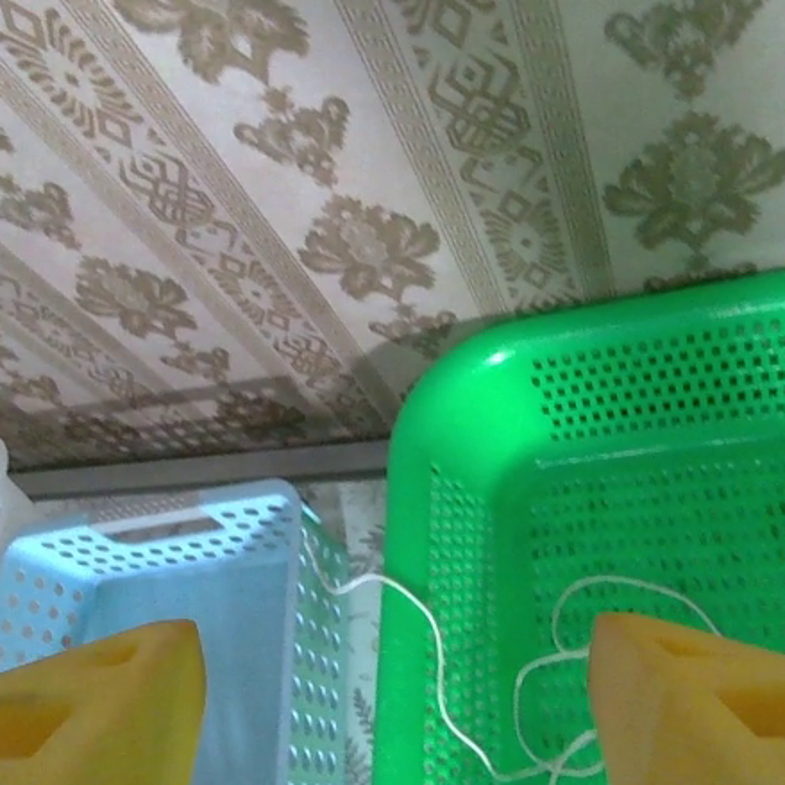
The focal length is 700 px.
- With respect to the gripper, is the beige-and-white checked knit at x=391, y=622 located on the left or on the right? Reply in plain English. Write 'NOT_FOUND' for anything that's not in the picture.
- NOT_FOUND
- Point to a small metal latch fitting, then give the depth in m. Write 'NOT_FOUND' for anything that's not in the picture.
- NOT_FOUND
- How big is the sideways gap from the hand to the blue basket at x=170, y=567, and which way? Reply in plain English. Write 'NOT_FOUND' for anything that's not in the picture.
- The off-center distance of the blue basket at x=170, y=567 from the gripper centerline is 0.142 metres to the left.
